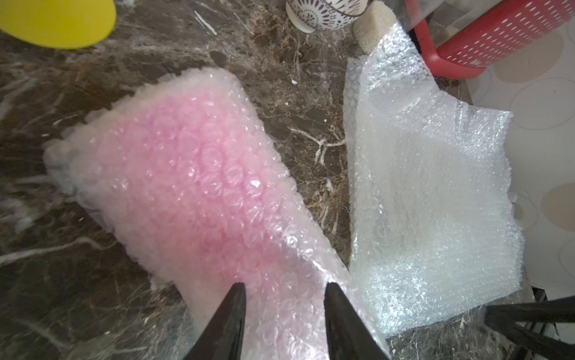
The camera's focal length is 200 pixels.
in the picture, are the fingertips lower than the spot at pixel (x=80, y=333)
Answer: No
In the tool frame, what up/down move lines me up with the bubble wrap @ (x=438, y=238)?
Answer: Down: 0.112 metres
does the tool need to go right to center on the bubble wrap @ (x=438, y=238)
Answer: Yes
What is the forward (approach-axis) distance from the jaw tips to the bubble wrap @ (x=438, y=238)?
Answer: Approx. 0.160 metres
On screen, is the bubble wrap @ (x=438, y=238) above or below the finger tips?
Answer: Above
